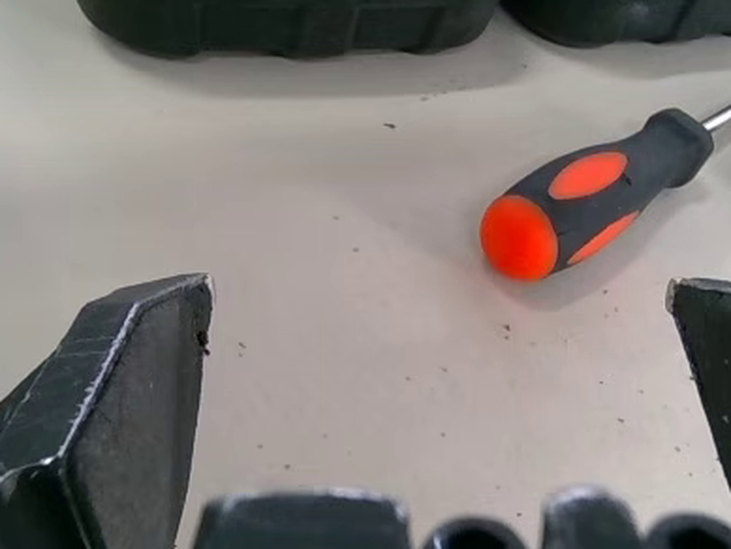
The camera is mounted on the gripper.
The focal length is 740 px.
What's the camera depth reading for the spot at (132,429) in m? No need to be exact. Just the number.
0.07
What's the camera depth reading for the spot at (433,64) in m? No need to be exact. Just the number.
0.25
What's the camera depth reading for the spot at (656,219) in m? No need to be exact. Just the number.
0.22
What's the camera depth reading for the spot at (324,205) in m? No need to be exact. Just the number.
0.19
